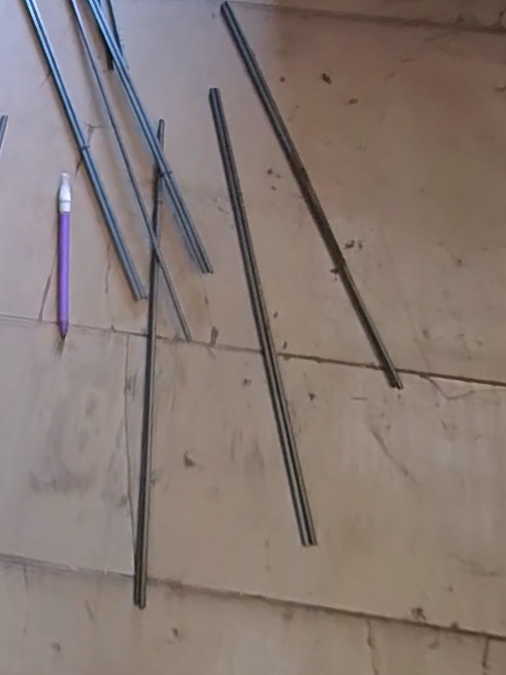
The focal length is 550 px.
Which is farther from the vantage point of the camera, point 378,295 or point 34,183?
point 378,295

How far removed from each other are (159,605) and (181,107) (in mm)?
416

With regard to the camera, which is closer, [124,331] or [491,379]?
[124,331]

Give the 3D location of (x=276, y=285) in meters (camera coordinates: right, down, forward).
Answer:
(0.017, -0.054, 0.533)

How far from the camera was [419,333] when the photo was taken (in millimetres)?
556

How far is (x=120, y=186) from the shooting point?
1.633 feet

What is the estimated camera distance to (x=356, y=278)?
1.801 feet

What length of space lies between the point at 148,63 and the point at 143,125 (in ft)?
0.227

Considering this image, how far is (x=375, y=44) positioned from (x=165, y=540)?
1.653 ft

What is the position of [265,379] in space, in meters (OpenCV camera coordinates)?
(0.004, 0.027, 0.526)

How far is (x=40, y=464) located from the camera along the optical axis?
48.9 centimetres

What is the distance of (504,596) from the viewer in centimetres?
56.1

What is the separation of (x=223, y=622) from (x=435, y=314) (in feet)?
0.997

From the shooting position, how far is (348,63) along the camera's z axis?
54.9 centimetres

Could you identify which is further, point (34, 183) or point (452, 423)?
point (452, 423)

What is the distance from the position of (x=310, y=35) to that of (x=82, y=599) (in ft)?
1.798

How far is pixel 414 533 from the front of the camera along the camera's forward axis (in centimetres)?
55.0

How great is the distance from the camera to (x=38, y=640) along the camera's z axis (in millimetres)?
491

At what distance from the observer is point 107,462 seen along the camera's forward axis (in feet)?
1.634

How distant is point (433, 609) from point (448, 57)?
1.599 feet

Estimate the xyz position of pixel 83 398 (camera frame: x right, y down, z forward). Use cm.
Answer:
(-15.0, 4.8, 49.9)
